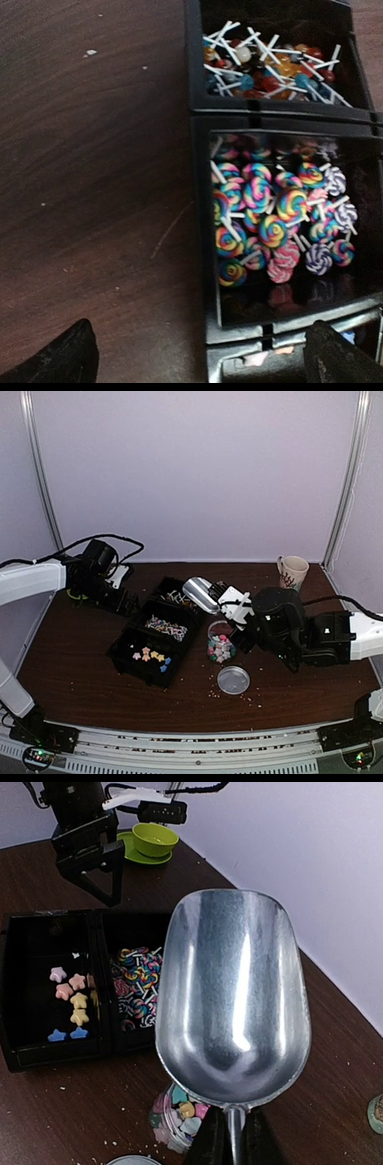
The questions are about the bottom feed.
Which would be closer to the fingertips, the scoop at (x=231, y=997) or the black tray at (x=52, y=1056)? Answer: Comparing distances from the fingertips to the scoop at (x=231, y=997) and to the black tray at (x=52, y=1056), the shorter one belongs to the scoop.
